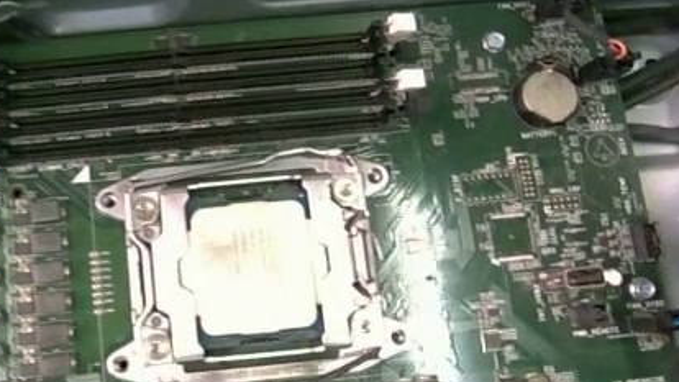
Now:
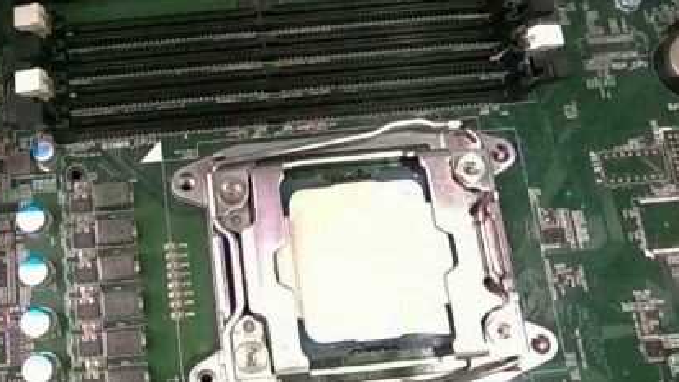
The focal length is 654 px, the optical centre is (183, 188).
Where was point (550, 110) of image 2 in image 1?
[420, 138]
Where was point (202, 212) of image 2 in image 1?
[121, 225]
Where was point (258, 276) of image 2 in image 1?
[164, 280]
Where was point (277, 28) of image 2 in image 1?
[190, 67]
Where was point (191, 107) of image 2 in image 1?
[114, 136]
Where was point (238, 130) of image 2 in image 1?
[154, 155]
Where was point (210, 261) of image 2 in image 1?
[127, 267]
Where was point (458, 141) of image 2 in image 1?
[339, 166]
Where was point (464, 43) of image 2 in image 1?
[350, 79]
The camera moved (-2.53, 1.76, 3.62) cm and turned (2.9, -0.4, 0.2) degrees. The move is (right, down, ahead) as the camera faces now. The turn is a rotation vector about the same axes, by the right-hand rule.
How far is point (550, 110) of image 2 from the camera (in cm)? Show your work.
In image 1: (420, 138)
Lens distortion: small
With the camera's turn undone = (420, 138) rotated by (-2.9, 0.4, -0.2) degrees = (424, 170)
Parallax in x = 424 - 550 = -126 px
Pixels from centre = 424 - 183 = 241 px
Depth = (focal length * move right - pixels from centre * move ahead) / parallax = (654 * (-2.53) - 241 * 3.62) / (-126) = (-1654.62 - 872.42) / (-126) = -2527.04 / (-126) = 20.1 cm
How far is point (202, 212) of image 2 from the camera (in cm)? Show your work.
In image 1: (121, 225)
Lens distortion: small
With the camera's turn undone = (121, 225) rotated by (-2.9, 0.4, -0.2) degrees = (126, 259)
Parallax in x = 126 - 202 = -76 px
Pixels from centre = 126 - 183 = -57 px
Depth = (focal length * move right - pixels from centre * move ahead) / parallax = (654 * (-2.53) - (-57) * 3.62) / (-76) = (-1654.62 - (-206.34)) / (-76) = -1448.28 / (-76) = 19.1 cm
